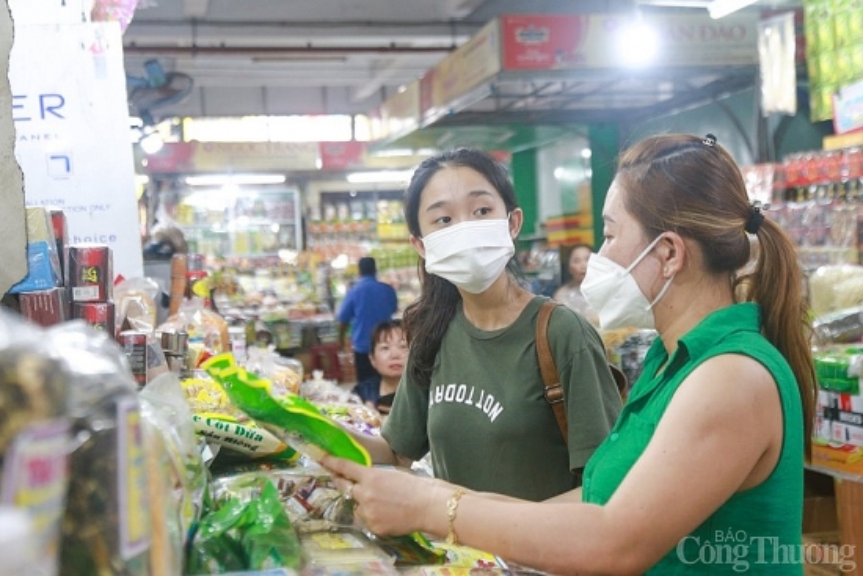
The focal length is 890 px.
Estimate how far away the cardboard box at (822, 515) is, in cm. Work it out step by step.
Edges: (820, 496), (820, 532)
Real size ≈ 17.5 cm
Apparent size = 532 - 496 = 36 px
Distance from the camera = focal length × real size / apparent size = 890 × 17.5 / 36 = 432.6 cm
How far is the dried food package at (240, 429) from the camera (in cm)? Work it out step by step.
Edges: (184, 377), (279, 459)
Real size ≈ 24.2 cm
Apparent size = √((279 - 184)² + (459 - 377)²) = 125 px
Distance from the camera = focal length × real size / apparent size = 890 × 24.2 / 125 = 172.3 cm
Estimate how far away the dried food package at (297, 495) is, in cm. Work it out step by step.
Edges: (213, 502), (350, 503)
Real size ≈ 21.6 cm
Apparent size = √((350 - 213)² + (503 - 502)²) = 137 px
Distance from the camera = focal length × real size / apparent size = 890 × 21.6 / 137 = 140.3 cm
